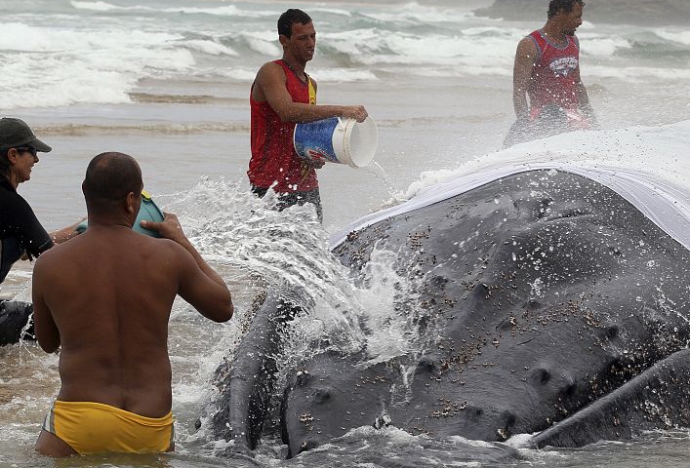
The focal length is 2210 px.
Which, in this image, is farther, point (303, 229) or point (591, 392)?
point (303, 229)

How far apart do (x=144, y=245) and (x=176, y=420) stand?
4.49 ft

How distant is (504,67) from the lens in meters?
66.2

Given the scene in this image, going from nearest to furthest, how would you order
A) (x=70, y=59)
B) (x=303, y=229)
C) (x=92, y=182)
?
(x=92, y=182) < (x=303, y=229) < (x=70, y=59)

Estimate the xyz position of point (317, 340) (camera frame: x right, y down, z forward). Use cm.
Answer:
(-10, 41, 842)

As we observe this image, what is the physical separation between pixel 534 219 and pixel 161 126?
21448 millimetres

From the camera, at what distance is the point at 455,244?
9.43 meters

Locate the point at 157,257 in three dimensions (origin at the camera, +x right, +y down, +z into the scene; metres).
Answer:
(-0.64, 0.08, 7.60)

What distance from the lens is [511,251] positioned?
29.4 feet

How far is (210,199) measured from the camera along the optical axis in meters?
11.9

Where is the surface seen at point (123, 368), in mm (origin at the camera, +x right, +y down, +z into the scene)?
(-767, 465, 7649)

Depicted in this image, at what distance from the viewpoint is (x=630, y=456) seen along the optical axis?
775cm

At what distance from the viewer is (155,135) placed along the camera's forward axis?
29.3 meters

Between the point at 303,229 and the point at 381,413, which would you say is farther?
the point at 303,229

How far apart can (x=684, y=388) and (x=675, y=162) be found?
3.03m

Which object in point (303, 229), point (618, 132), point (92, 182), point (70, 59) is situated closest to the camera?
point (92, 182)

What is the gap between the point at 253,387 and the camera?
7.90 metres

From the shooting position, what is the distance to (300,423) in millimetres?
7574

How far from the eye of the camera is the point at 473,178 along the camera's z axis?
1082 centimetres

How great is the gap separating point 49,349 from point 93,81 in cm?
3327

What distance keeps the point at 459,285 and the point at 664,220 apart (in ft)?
4.44

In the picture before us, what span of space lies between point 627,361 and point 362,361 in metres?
1.02

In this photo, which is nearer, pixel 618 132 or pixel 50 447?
pixel 50 447
